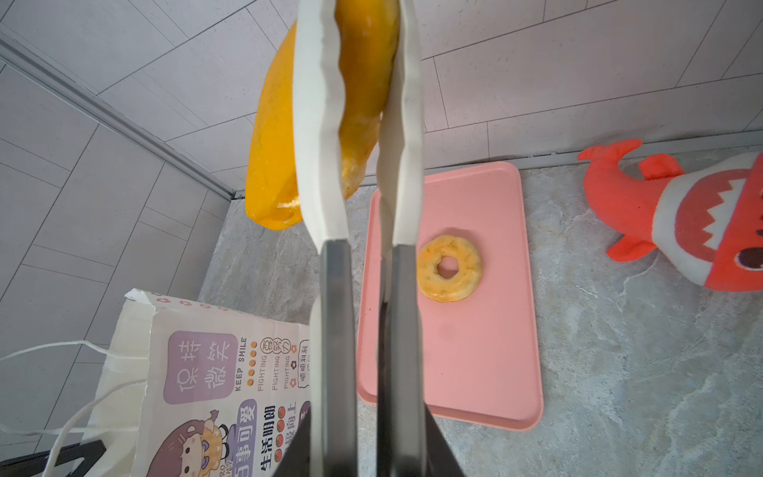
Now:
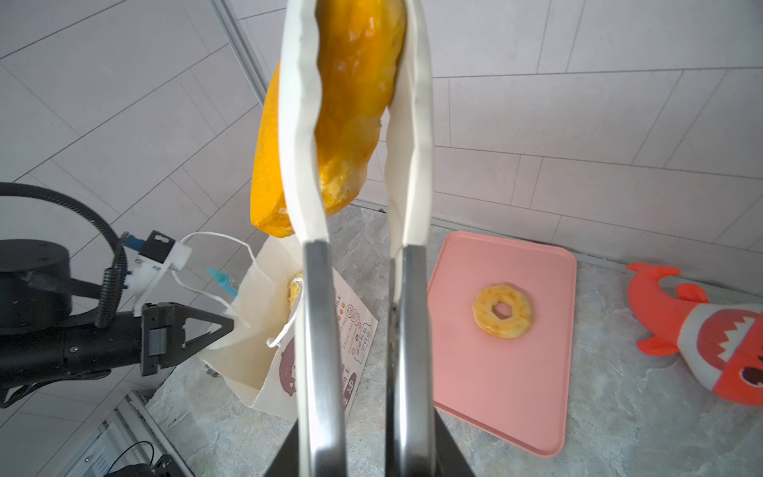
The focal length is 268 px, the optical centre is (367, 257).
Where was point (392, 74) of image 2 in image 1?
moved
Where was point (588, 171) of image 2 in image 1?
[494, 53]
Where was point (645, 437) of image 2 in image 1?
[635, 365]
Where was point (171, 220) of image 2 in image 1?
[57, 308]
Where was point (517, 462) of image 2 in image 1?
[498, 442]
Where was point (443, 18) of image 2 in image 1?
out of view
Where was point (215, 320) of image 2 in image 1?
[72, 454]
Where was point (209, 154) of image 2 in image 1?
[63, 214]
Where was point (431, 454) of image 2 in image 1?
on the gripper
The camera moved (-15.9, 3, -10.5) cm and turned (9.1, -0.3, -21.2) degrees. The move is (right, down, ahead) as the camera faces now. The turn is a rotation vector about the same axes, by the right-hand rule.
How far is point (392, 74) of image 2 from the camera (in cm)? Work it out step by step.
Match in image 1: it moved, so can't triangulate
Estimated depth ≈ 8.3 cm
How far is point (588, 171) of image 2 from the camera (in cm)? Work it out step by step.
Match in image 1: (494, 53)
Lens distortion: small, but non-square pixels can throw off triangulation
Estimated depth ≈ 46.5 cm
